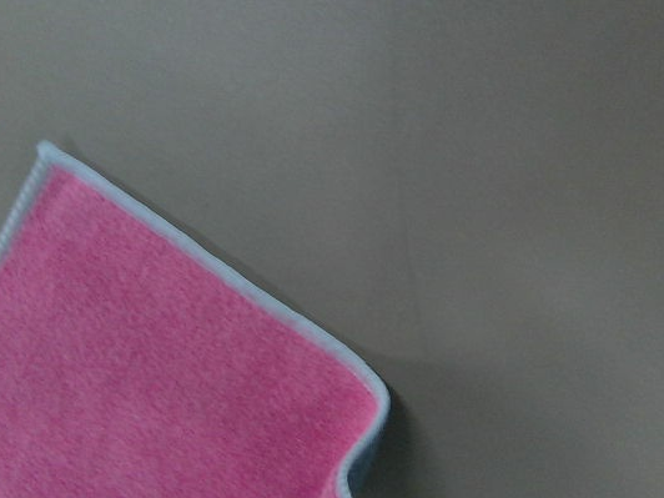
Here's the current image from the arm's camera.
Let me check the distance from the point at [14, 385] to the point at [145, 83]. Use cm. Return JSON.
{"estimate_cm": 14.2}
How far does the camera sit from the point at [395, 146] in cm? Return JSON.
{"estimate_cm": 21.2}
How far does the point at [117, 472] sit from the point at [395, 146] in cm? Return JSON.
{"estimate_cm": 17.4}
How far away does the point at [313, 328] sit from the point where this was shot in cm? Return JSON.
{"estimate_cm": 22.1}
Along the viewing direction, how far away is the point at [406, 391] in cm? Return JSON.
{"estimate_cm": 22.0}
